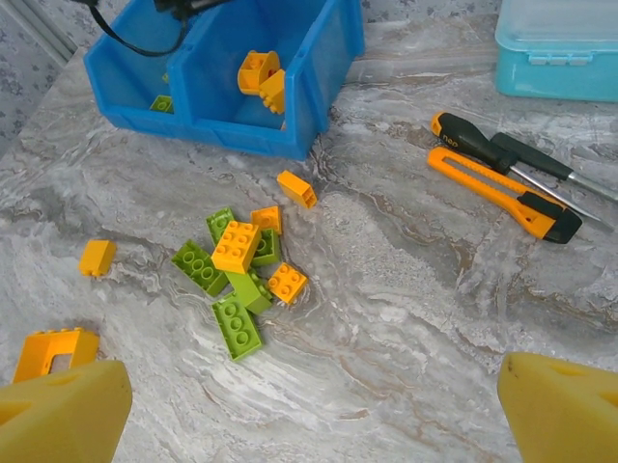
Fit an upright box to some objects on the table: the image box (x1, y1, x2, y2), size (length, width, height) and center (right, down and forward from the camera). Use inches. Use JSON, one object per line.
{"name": "orange utility knife", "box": [428, 148, 582, 244], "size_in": [5.8, 1.5, 0.7], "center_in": [7.2, -1.5, 14.3]}

